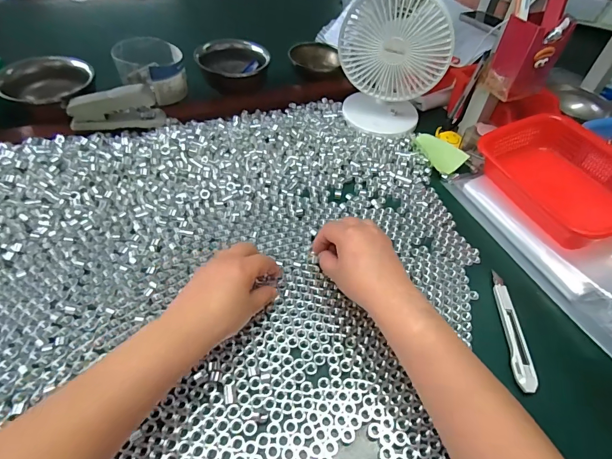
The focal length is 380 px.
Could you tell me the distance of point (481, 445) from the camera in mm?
265

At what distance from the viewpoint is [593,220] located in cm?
42.6

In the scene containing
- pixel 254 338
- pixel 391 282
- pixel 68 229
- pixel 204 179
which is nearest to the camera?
pixel 391 282

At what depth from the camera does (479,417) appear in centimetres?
27.1

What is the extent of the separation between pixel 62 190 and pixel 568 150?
69.0 centimetres

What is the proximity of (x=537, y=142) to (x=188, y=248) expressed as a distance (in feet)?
1.745

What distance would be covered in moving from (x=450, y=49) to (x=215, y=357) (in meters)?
0.506

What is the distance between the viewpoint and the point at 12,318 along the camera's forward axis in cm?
39.8

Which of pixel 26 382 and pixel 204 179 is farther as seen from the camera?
pixel 204 179

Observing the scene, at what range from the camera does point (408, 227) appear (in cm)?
49.7

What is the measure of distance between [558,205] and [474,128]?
0.188m

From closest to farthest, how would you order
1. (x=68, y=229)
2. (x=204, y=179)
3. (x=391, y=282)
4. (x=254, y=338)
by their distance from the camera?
(x=391, y=282)
(x=254, y=338)
(x=68, y=229)
(x=204, y=179)

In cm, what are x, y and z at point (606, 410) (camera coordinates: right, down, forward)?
(29.4, 17.7, 34.7)

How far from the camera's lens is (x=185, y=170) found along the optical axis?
20.68 inches

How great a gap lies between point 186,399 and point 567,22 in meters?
0.614

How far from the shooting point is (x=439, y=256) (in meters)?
0.466

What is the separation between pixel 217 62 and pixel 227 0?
944 millimetres

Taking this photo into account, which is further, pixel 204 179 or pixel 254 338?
pixel 204 179

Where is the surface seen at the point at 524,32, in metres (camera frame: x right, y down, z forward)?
(0.277, -0.250, 0.458)

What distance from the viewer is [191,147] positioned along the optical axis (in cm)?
53.9

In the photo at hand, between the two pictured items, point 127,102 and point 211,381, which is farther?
point 127,102

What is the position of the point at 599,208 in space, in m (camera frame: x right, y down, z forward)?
(0.366, -0.026, 0.444)

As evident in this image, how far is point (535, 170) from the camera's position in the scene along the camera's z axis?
0.521 metres
